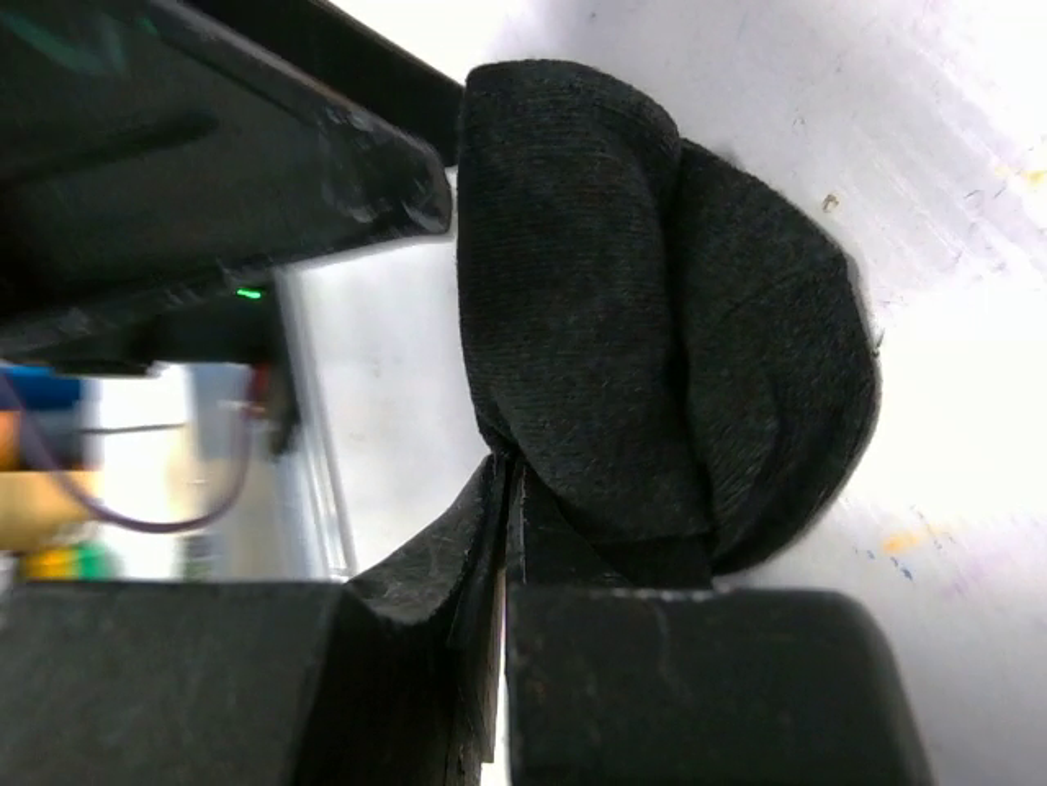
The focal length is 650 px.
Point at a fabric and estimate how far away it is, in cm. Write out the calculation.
Location: (666, 339)
Endpoints: (462, 147), (823, 503)
Size in the image = sqrt((823 - 462)^2 + (503 - 147)^2) = 507 px
Real size ≈ 9.1 cm
Depth = focal length * real size / size in the image = 650 * 9.1 / 507 = 11.7 cm
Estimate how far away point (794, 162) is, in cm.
11.3
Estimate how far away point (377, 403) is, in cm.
29.3
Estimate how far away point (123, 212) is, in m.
0.098
